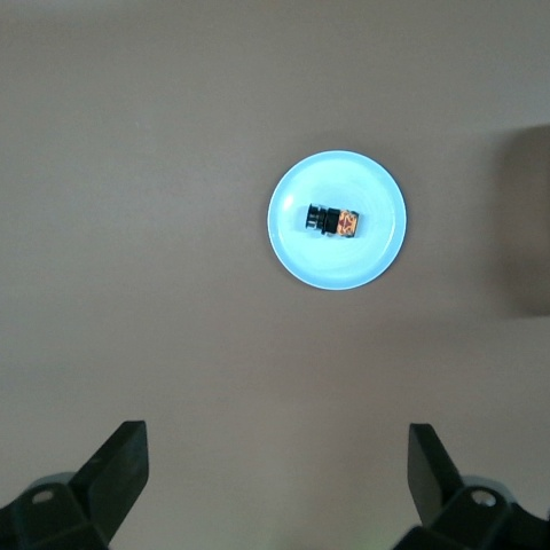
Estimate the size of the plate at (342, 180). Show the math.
True size ≈ 18.4 cm
Opposite edges: (337, 151), (337, 289)
Size in pixels = 289 - 151 = 138 px
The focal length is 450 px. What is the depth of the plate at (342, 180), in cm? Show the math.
Depth = focal length · true size / size in pixels = 450 · 18.4 / 138 = 60.0 cm
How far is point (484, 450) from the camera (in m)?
0.648
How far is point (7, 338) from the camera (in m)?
0.660
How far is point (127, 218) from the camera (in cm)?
62.7
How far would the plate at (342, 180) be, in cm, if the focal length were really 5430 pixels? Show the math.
Depth = focal length · true size / size in pixels = 5430 · 18.4 / 138 = 724.0 cm
